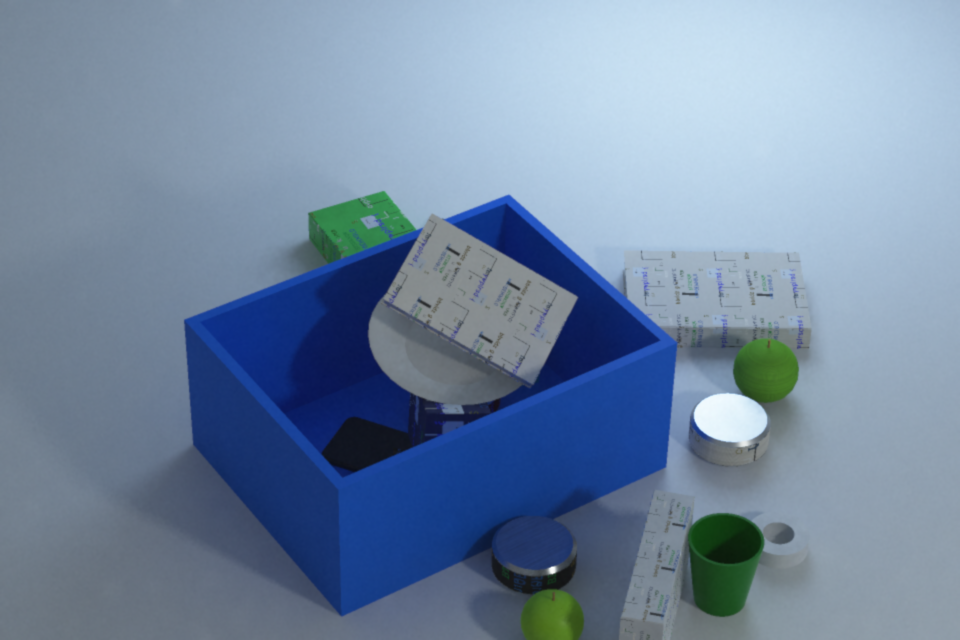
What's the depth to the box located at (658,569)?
2.4 m

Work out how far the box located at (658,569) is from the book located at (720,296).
0.5 m

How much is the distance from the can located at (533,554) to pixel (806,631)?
0.3 m

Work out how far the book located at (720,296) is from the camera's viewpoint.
2.8 m

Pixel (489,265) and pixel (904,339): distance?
0.5 m

